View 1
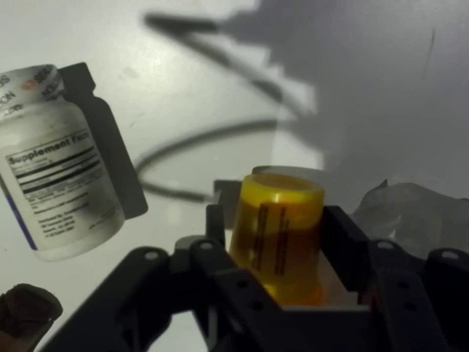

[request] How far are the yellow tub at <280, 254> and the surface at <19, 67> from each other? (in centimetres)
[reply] 15.8
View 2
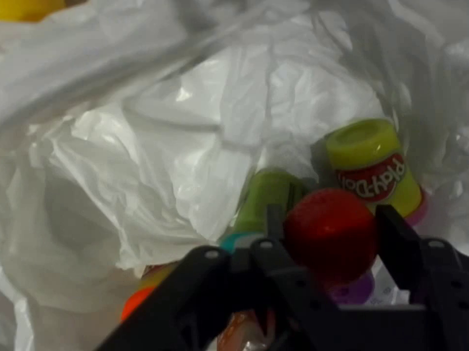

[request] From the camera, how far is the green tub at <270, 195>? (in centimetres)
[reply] 19.6
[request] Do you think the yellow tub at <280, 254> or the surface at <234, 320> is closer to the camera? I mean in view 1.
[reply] surface at <234, 320>
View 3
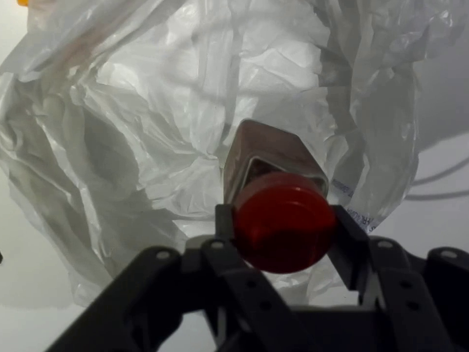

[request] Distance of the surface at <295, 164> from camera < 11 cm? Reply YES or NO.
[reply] NO
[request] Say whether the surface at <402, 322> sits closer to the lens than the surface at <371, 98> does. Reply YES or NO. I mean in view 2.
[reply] YES
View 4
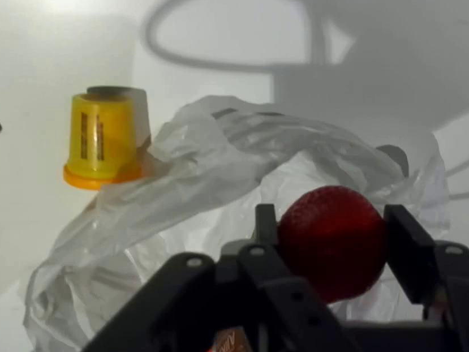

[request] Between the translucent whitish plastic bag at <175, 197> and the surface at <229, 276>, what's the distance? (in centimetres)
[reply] 13.3
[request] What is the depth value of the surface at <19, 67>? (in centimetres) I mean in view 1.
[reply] 17.6
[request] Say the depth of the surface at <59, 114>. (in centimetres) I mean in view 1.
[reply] 14.9
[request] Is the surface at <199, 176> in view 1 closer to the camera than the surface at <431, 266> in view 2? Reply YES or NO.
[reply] NO
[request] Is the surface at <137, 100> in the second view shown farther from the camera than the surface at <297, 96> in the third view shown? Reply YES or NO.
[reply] NO
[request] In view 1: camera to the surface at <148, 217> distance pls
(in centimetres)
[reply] 20.0
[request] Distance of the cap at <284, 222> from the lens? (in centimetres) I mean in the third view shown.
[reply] 14.6
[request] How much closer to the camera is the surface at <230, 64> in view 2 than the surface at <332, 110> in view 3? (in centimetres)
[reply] 10.0
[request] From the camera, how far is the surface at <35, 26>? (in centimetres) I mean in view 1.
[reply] 16.9
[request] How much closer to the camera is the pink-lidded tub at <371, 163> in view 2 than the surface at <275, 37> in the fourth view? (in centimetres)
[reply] 10.1
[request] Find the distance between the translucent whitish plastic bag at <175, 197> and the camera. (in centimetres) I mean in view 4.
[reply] 24.8
